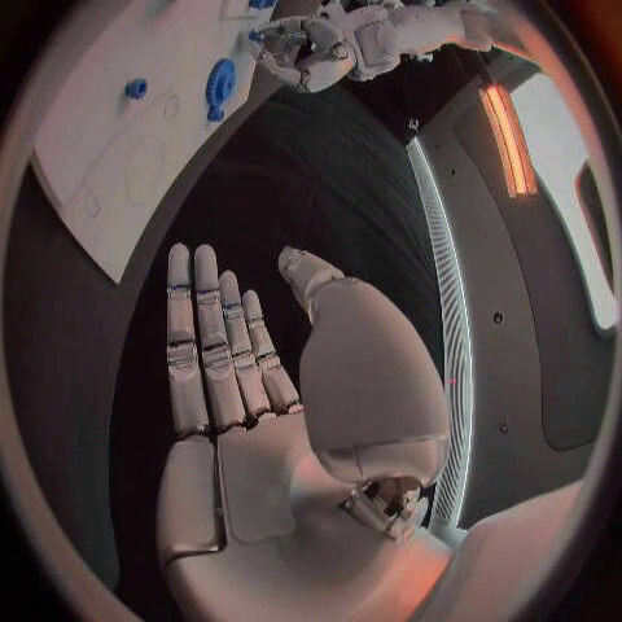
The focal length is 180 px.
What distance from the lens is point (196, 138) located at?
0.585 feet

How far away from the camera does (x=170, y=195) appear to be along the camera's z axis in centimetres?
18.3

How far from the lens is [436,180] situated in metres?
1.56

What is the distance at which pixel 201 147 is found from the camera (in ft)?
0.67

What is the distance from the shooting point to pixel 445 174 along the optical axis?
4.753 ft

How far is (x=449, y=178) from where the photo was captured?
140.9cm
